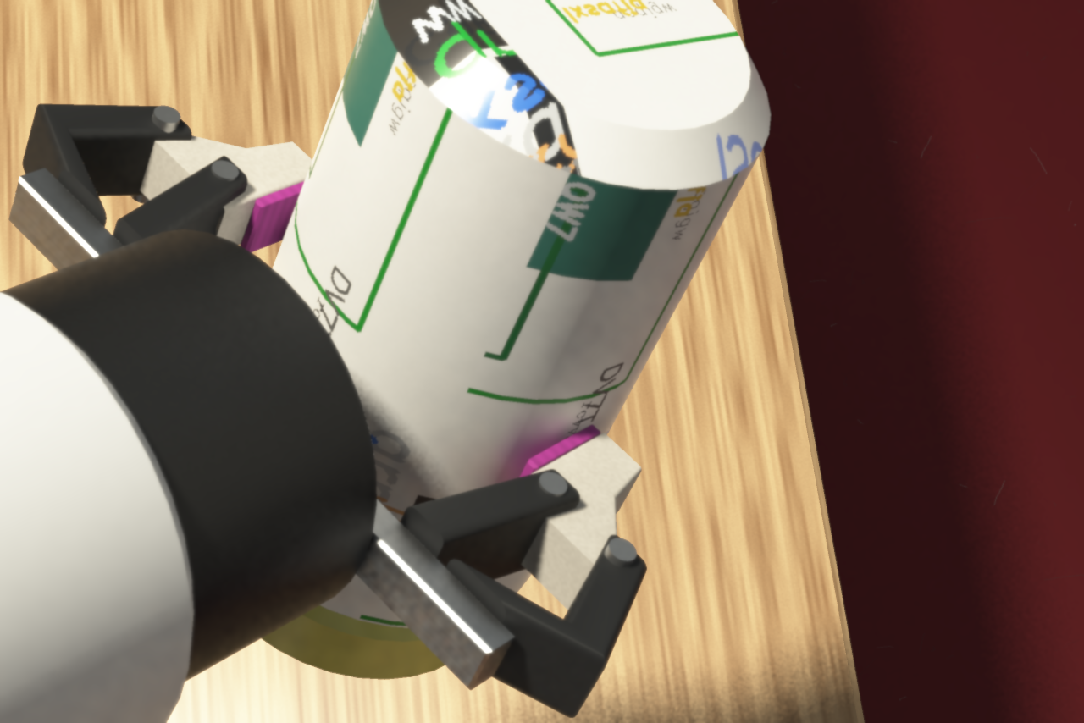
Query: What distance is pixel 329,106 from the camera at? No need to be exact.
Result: around 65 centimetres
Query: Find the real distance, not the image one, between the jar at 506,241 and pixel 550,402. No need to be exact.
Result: around 3 centimetres
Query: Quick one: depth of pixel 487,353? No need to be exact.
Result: around 32 centimetres
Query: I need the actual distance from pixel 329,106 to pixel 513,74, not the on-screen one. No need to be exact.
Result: around 35 centimetres
